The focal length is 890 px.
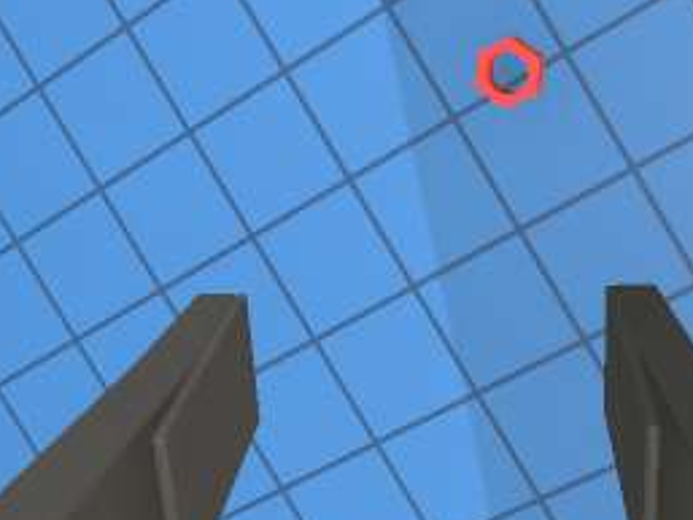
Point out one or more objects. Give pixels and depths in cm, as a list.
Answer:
- nut (489, 79): 13.3 cm

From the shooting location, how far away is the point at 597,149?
135 millimetres

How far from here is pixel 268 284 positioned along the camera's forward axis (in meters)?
0.162

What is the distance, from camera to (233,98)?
15.4 cm

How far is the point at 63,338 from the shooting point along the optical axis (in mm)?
180
